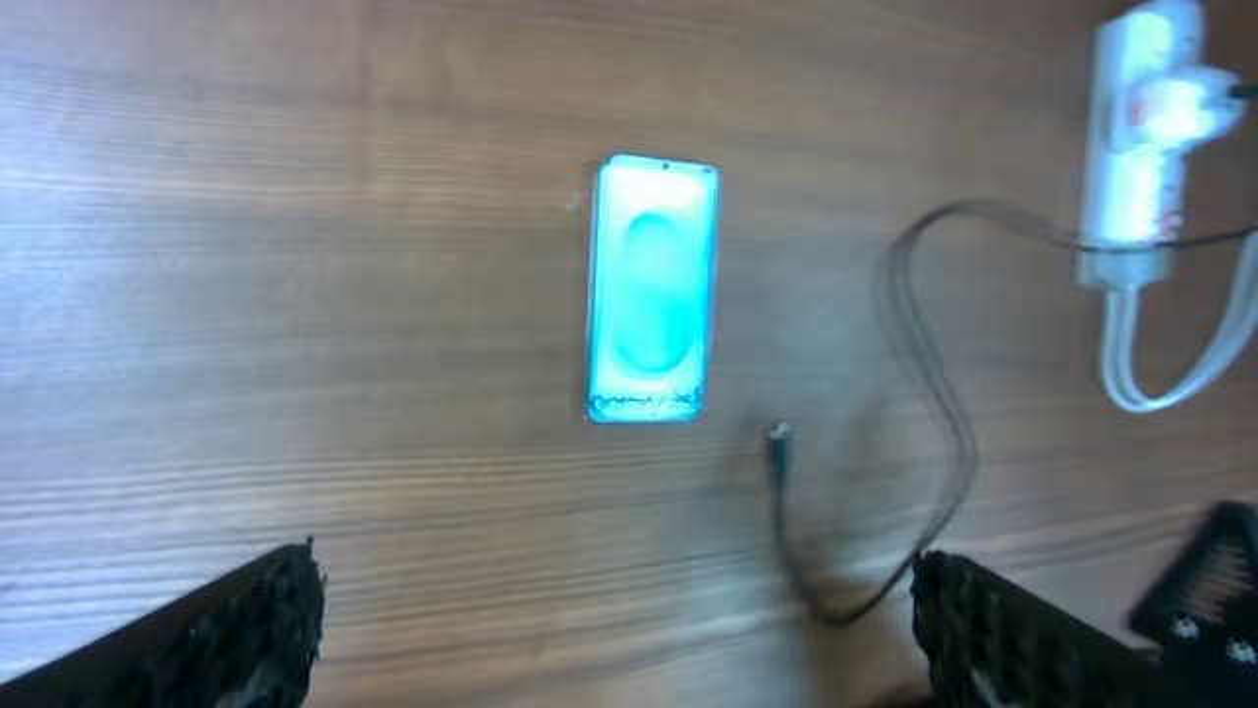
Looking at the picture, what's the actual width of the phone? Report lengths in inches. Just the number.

2.9

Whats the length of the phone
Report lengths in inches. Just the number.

5.9

